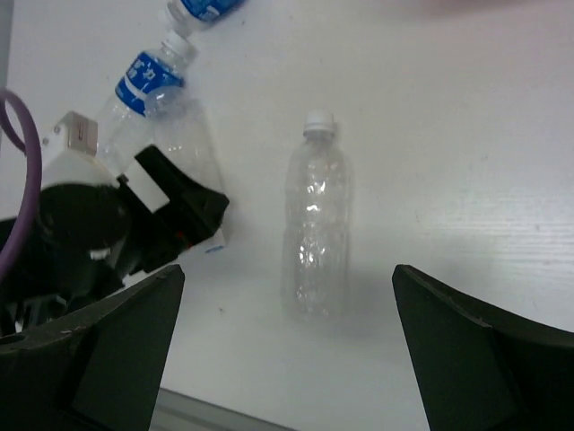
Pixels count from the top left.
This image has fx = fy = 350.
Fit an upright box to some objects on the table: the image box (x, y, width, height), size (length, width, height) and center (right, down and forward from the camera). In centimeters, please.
- clear plastic bottle: [282, 110, 68, 211], [22.1, 7.5, 2.4], [2.7, 0.2, 38.4] cm

